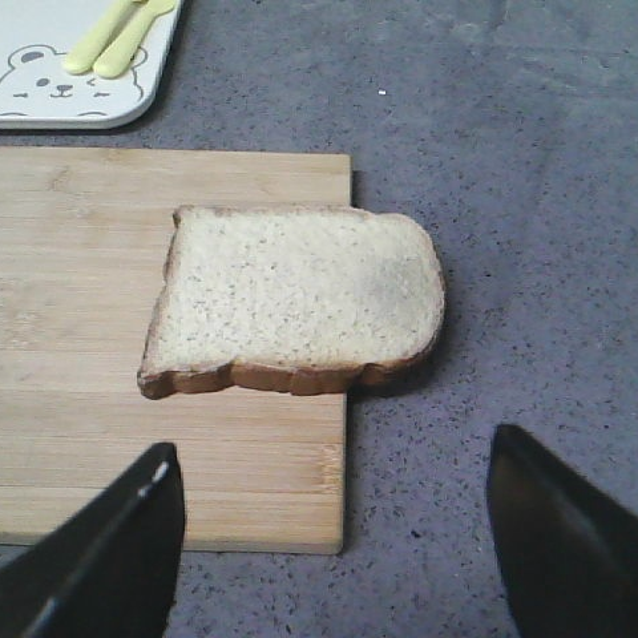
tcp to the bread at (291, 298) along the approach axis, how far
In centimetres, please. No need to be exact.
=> 19
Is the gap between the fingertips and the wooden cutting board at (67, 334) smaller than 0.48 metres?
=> Yep.
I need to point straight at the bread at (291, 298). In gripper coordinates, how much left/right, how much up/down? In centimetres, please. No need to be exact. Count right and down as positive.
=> (-2, 4)
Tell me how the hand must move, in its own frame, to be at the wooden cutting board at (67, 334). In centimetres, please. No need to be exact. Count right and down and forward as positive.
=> (-13, 6, 20)
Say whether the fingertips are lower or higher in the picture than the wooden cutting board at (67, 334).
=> Lower.
